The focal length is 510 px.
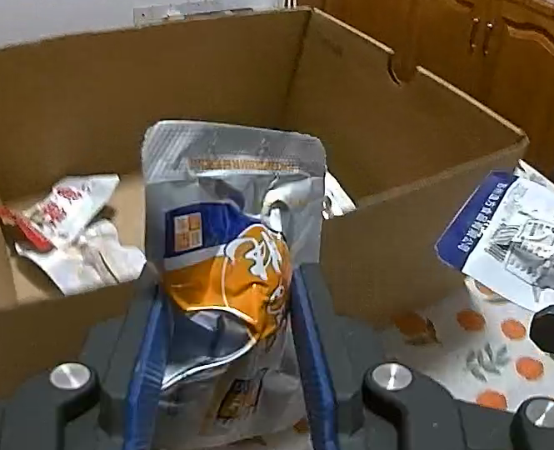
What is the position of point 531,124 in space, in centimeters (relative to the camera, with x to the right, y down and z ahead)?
(77.2, -27.5, 139.1)

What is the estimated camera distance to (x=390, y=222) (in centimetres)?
22.9

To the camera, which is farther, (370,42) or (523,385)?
(370,42)

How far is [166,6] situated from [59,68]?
1.921 metres

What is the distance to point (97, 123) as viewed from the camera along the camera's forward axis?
37.2 cm

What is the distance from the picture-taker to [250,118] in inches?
17.52

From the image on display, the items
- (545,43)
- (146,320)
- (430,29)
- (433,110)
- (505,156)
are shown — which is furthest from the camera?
(430,29)

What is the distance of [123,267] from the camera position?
0.315m

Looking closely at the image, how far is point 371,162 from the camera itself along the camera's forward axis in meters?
0.385

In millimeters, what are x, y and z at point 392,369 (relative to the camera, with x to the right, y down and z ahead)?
(20, 26, 86)

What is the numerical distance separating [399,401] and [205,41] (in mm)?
354

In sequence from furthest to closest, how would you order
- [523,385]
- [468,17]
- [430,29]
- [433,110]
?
1. [430,29]
2. [468,17]
3. [433,110]
4. [523,385]

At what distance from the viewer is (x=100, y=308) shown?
169mm

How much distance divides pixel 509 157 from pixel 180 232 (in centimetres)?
21.6

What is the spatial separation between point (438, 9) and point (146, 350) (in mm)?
1715

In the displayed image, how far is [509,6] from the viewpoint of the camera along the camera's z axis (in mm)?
1294

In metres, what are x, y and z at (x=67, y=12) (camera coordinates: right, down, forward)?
(-0.850, -0.843, 1.820)

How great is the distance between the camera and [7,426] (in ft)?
0.215

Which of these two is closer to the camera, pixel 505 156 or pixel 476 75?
pixel 505 156

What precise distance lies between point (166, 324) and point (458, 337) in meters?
0.256

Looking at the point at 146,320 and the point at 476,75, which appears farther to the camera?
the point at 476,75

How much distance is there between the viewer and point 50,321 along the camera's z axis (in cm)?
16.2

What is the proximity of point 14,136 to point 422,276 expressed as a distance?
29.9cm
